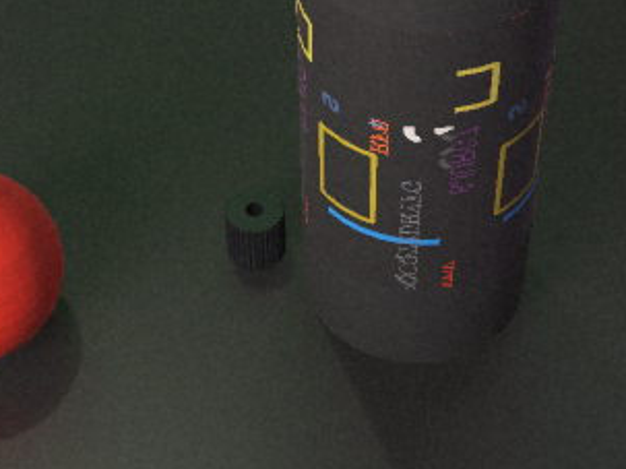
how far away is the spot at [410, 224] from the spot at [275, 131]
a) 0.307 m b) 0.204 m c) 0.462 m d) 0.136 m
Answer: d
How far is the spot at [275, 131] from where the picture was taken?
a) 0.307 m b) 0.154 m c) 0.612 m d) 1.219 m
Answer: c
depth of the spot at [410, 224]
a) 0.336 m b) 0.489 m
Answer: b
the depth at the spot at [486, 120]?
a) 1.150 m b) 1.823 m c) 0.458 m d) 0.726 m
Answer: c
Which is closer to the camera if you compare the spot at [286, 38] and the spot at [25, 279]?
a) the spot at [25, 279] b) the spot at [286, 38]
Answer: a
